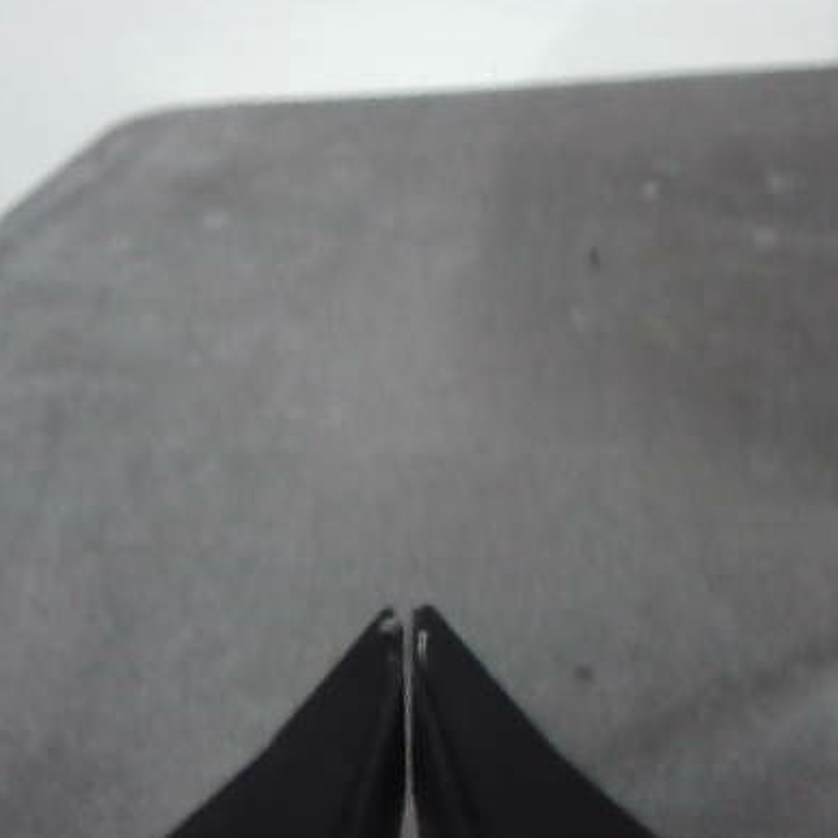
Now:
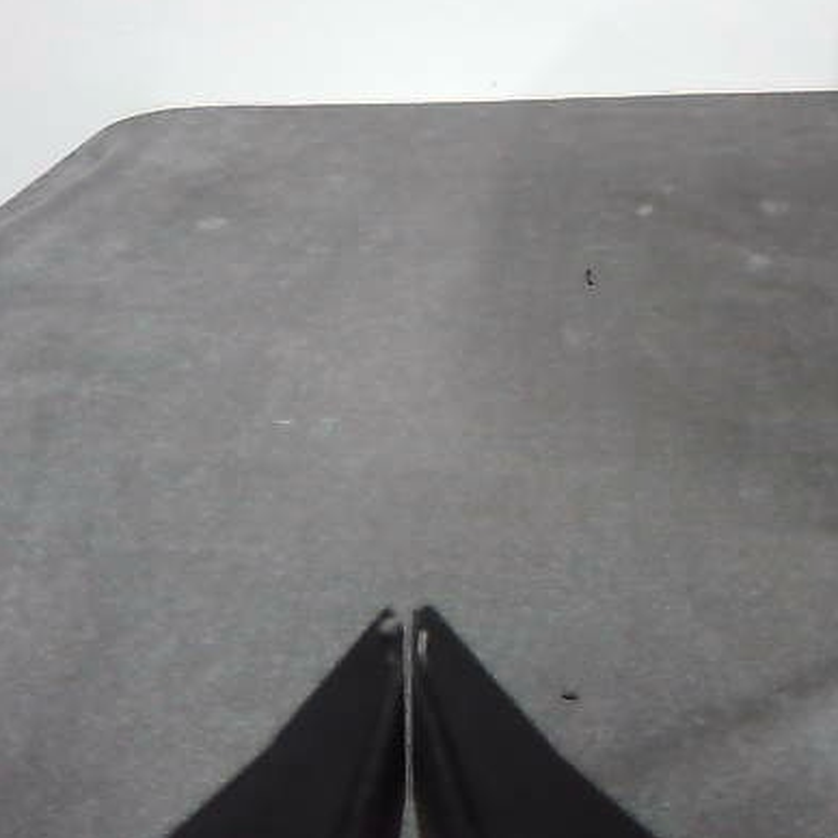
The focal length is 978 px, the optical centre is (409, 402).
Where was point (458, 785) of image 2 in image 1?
on the gripper
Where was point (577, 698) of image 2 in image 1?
[592, 675]
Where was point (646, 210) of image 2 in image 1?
[652, 191]
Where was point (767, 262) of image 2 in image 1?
[775, 238]
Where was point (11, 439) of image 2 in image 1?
[24, 439]
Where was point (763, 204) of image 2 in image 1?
[769, 180]
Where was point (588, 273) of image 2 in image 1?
[594, 255]
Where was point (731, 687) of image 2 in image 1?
[746, 660]
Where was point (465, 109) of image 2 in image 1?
[466, 97]
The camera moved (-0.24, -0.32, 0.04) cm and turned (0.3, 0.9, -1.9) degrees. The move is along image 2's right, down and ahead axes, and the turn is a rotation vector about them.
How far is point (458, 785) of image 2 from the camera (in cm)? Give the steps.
Same point in image 1: it moves with the camera, so can't triangulate
Depth by eye ≈ 8.1 cm
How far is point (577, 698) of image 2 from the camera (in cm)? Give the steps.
Same point in image 1: (592, 675)
Lens distortion: small
With the camera's turn undone = (592, 675) rotated by (-0.3, -0.9, 1.9) degrees = (567, 685)
Shift in y = 685 - 698 = -13 px
Pixels from centre = 685 - 402 = 283 px
Depth = (focal length * move down - pixels from centre * move ahead) / shift = (978 * (-0.32) - 283 * 0.04) / (-13) = (-312.96 - 11.32) / (-13) = -324.28 / (-13) = 24.9 cm
